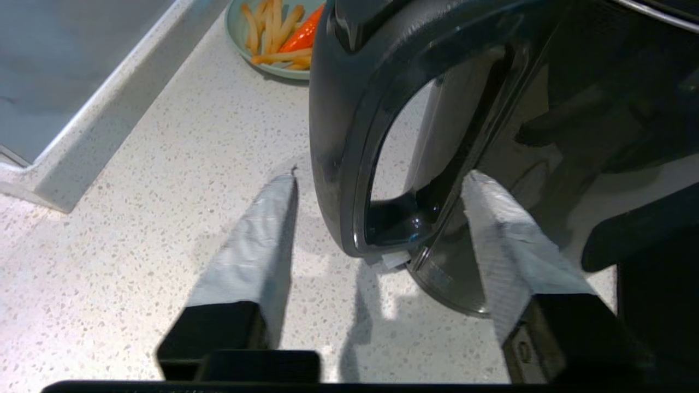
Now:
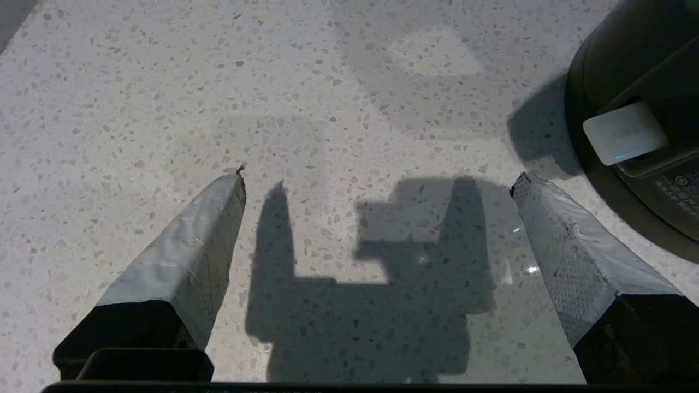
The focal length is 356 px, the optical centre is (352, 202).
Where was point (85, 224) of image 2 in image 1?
[117, 311]
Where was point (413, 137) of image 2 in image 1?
[308, 250]
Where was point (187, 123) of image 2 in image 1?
[179, 248]
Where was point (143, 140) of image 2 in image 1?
[153, 259]
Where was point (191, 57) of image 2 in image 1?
[183, 208]
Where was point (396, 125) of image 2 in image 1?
[298, 244]
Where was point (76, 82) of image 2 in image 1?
[115, 226]
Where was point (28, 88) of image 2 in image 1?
[86, 231]
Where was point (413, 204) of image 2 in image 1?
[306, 289]
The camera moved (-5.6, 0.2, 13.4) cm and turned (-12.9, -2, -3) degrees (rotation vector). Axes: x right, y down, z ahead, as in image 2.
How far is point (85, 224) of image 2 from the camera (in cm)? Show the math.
Same point in image 1: (117, 311)
Lens distortion: small
With the camera's turn undone = (117, 311) rotated by (12.9, 2, 3) degrees = (140, 215)
Parallax in x = 140 − 85 = 55 px
Pixels from centre = 140 − 352 = -212 px
Depth = (focal length × move right − pixels from centre × move ahead) / parallax = (356 × (-5.6) − (-212) × 13.4) / 55 = (-1993.6 − (-2840.8)) / 55 = 847.2 / 55 = 15.4 cm
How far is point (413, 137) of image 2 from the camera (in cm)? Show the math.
Same point in image 1: (308, 250)
Lens distortion: small
With the camera's turn undone = (308, 250) rotated by (12.9, 2, 3) degrees = (320, 167)
Parallax in x = 320 − 413 = -93 px
Pixels from centre = 320 − 352 = -32 px
Depth = (focal length × move right − pixels from centre × move ahead) / parallax = (356 × (-5.6) − (-32) × 13.4) / (-93) = (-1993.6 − (-428.8)) / (-93) = -1564.8 / (-93) = 16.8 cm
